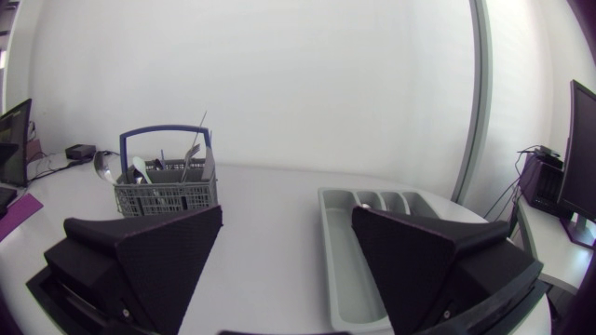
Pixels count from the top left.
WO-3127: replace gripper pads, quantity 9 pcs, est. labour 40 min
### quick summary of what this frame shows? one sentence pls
A wrist or hand-held gripper view of a white table with a grey basket holding utensils on the left and a compartmented tray on the right, with monitors at both edges.

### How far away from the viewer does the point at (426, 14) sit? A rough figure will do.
23 inches.

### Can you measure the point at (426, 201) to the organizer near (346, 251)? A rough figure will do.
10 inches.

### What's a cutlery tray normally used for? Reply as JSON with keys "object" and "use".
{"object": "cutlery tray", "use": "keeping forks, knives and spoons sorted in a drawer"}

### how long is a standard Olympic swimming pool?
A standard Olympic pool is 50 metres long.

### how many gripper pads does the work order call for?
The work order calls for 9 pcs.

